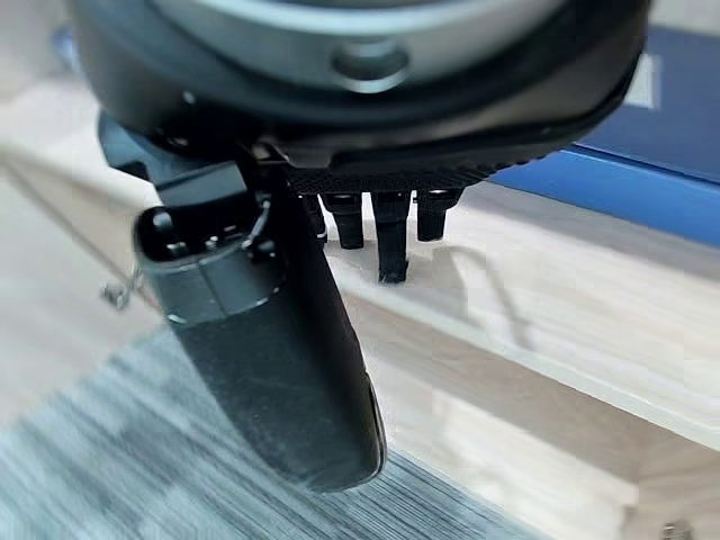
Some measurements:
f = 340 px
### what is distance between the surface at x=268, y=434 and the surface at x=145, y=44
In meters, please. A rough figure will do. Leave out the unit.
0.08

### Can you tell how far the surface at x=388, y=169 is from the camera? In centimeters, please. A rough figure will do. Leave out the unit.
6

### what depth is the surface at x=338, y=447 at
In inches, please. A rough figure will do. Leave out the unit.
4

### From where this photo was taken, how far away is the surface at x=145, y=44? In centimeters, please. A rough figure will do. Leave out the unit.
4

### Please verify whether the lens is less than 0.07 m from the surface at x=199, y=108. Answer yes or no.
Yes.

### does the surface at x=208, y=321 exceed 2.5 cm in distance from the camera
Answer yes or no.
Yes.

